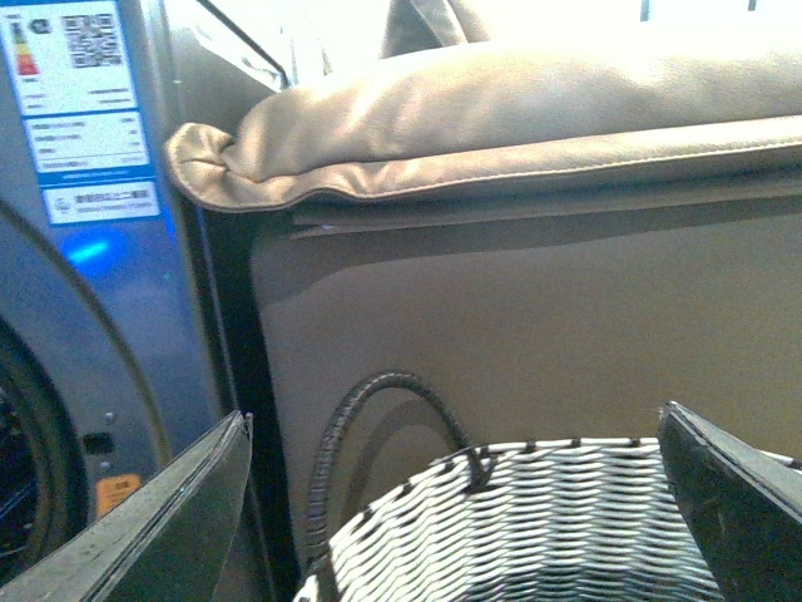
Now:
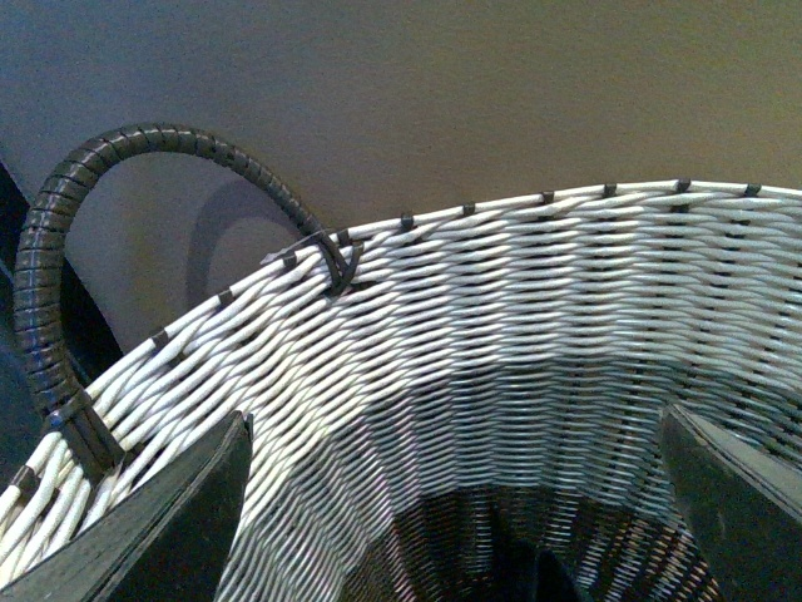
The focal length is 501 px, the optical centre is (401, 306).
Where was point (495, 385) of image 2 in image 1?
[575, 586]
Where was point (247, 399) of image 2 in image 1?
[398, 567]
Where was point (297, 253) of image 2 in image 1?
[454, 460]
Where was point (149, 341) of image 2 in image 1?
[361, 514]
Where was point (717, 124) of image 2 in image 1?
[766, 407]
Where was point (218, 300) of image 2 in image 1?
[402, 489]
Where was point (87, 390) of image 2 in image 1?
[329, 547]
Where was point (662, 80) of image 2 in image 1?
[724, 373]
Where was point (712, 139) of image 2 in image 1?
[763, 417]
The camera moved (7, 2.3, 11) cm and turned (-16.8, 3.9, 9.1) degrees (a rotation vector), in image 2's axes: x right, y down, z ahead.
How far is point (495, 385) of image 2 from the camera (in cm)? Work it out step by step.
Same point in image 1: (575, 586)
Lens distortion: small
Without the rotation = (575, 586) rotated by (16.8, -3.9, -9.1) degrees = (549, 389)
Shift in x = 549 - 495 = 54 px
Pixels from centre = 549 - 401 = 148 px
Depth = (focal length · move right - pixels from centre · move ahead) / shift = (501 · 7 - 148 · 11) / 54 = (3507 - 1628) / 54 = 1879 / 54 = 34.8 cm
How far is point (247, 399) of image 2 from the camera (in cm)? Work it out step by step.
Same point in image 1: (398, 567)
Lens distortion: small
Without the rotation = (398, 567) rotated by (16.8, -3.9, -9.1) degrees = (392, 401)
Shift in x = 392 - 247 = 145 px
Pixels from centre = 392 - 401 = -9 px
Depth = (focal length · move right - pixels from centre · move ahead) / shift = (501 · 7 - (-9) · 11) / 145 = (3507 - (-99)) / 145 = 3606 / 145 = 24.9 cm
